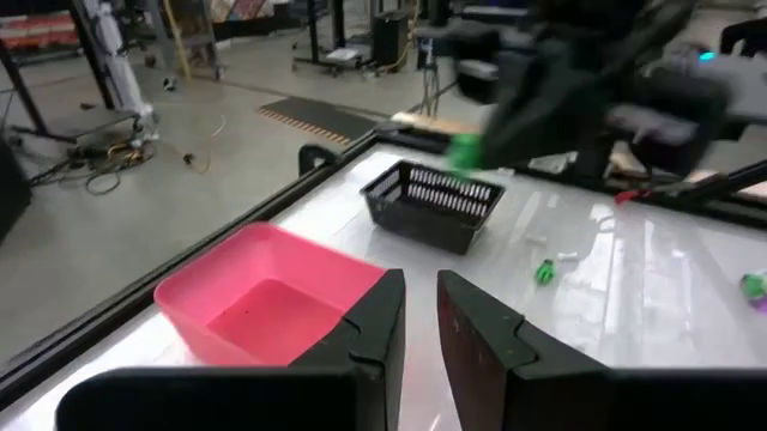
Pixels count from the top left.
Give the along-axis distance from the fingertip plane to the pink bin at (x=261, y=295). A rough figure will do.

26 cm

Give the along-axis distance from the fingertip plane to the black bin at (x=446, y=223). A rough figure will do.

31 cm

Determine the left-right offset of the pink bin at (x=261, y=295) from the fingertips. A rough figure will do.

Left by 14 cm

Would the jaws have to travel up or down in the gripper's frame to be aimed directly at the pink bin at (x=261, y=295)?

Down

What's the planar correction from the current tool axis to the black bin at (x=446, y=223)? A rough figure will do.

Right by 6 cm, down by 10 cm

